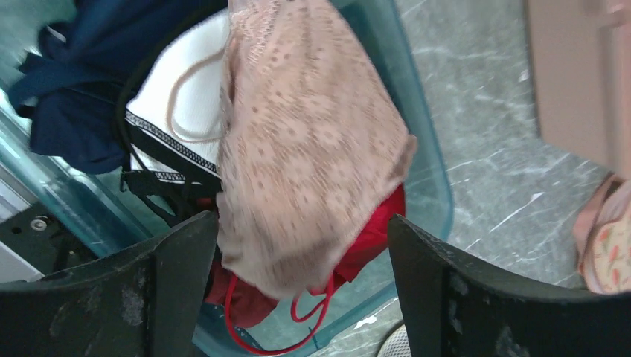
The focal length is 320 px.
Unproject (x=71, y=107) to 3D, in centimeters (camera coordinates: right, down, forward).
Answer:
(-13.3, -4.0, 17.3)

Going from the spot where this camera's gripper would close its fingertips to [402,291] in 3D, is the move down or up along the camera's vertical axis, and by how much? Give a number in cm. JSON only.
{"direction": "down", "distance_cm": 2.6}

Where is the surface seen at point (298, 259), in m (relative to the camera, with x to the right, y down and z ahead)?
(-0.008, 0.042, 0.170)

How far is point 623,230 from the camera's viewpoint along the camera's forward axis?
1.663 feet

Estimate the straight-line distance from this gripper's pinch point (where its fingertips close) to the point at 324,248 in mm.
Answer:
30

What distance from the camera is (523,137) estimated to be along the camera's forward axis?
40.3 cm

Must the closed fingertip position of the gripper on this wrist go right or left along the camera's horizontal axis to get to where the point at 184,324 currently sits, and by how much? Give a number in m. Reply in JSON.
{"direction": "left", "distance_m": 0.039}

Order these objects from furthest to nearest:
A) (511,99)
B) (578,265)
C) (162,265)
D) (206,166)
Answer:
1. (578,265)
2. (511,99)
3. (206,166)
4. (162,265)

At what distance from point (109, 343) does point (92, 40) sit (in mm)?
161

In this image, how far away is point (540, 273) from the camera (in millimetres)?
517

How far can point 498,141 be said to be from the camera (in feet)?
1.288

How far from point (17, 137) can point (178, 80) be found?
145mm

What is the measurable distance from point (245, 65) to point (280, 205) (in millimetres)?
71

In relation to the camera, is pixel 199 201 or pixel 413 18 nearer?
pixel 199 201

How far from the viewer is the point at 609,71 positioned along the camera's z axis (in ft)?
0.917

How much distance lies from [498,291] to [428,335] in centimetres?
4.0

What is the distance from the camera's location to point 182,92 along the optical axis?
0.197 meters

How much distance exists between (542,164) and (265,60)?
0.433m

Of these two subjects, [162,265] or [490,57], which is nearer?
[162,265]

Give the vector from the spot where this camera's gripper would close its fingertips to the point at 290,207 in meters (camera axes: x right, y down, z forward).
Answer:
(-0.006, -0.004, 0.015)

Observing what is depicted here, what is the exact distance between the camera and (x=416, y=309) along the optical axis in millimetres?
106

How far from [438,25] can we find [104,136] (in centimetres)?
30.7

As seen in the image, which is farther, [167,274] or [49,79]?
[49,79]

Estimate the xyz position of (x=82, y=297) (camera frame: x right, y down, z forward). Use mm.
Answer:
(-46, 23, 62)

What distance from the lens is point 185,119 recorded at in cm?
20.6

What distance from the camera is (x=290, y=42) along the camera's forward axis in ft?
0.524

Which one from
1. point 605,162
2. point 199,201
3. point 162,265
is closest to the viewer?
point 162,265
